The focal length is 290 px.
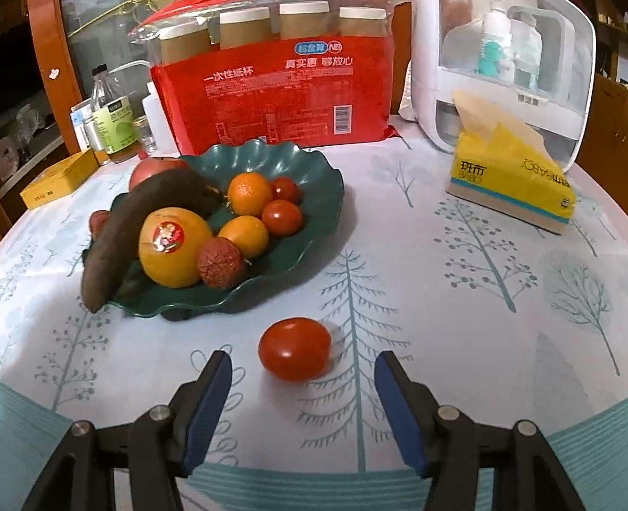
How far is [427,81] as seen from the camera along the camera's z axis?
0.285 meters

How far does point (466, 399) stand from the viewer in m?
0.126

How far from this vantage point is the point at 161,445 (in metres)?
0.056

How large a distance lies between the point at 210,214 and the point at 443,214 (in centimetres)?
21.0

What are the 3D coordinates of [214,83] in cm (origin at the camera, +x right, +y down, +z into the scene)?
(-10.7, -19.3, 26.5)

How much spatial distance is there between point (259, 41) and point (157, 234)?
0.236m

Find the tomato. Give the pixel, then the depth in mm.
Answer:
(295, 348), 130 mm

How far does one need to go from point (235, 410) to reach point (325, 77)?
1.065 feet

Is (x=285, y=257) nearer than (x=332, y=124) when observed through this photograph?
Yes

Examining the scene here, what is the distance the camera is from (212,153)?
1.042 ft

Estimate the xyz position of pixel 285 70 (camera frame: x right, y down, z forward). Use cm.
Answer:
(-2.9, -20.5, 27.0)

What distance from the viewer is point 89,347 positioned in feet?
0.519

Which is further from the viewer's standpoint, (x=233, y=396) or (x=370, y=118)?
(x=370, y=118)

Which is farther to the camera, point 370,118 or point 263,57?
point 370,118

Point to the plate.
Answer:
(321,192)

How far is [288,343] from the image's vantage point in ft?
0.430

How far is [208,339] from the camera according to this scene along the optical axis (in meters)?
0.164

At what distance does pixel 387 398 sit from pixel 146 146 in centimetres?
53.5

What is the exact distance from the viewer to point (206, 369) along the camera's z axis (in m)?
0.096
